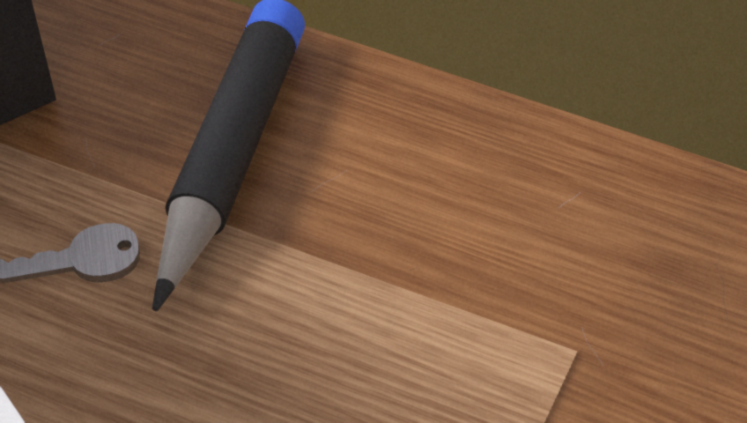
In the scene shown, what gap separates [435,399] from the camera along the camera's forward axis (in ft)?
1.116

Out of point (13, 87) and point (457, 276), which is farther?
point (13, 87)

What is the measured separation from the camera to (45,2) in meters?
0.450

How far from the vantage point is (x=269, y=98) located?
1.310ft

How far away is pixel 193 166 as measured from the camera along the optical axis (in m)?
0.373

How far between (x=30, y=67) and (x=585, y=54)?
105.1 centimetres

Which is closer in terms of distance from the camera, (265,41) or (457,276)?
(457,276)

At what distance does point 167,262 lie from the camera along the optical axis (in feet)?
1.167

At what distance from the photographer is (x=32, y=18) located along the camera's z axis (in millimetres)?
391

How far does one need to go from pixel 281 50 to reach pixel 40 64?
0.237 ft

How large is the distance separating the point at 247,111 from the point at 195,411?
0.309 feet

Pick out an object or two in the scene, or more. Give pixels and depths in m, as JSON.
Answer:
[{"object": "key", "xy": [82, 256], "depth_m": 0.369}]

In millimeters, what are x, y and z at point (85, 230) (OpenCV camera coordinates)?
(-80, 5, 376)

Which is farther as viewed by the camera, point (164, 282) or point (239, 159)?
point (239, 159)

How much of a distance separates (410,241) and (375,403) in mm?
56

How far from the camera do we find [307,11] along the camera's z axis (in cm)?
144.8

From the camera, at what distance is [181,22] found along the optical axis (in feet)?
1.452

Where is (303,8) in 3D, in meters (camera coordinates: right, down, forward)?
(-0.075, -0.218, 1.451)
